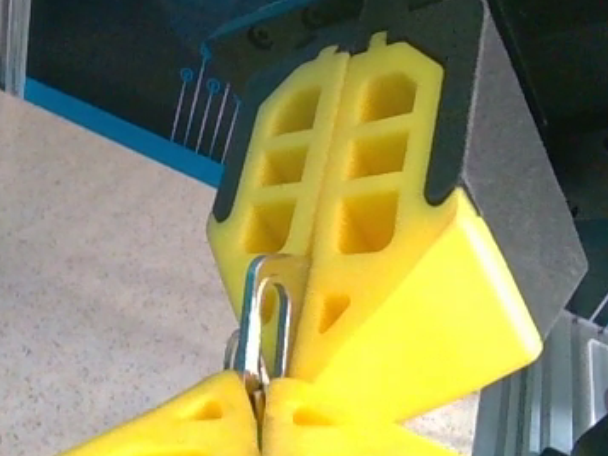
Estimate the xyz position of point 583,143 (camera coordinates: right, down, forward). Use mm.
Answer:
(57, -17, 138)

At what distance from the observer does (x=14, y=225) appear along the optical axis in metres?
0.625

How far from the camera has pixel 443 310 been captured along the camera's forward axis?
0.097 metres

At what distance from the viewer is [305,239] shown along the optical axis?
0.107 m

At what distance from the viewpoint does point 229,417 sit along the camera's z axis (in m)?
0.079

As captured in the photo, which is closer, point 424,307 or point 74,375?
point 424,307

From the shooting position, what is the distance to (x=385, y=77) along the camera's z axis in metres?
0.113

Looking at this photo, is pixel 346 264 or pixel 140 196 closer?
pixel 346 264

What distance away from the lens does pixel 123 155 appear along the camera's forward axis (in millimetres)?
771

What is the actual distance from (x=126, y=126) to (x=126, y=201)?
17.8 centimetres

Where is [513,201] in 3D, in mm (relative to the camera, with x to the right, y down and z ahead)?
(32, -4, 105)

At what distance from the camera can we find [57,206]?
0.665 meters

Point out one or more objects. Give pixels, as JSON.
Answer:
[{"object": "small silver ring", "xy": [264, 310]}]

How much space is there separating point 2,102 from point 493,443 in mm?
659

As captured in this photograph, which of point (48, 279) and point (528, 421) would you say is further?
point (528, 421)

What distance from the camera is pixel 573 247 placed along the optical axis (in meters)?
0.125

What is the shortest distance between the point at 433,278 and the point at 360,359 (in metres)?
0.016

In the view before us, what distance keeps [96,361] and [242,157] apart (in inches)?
17.86
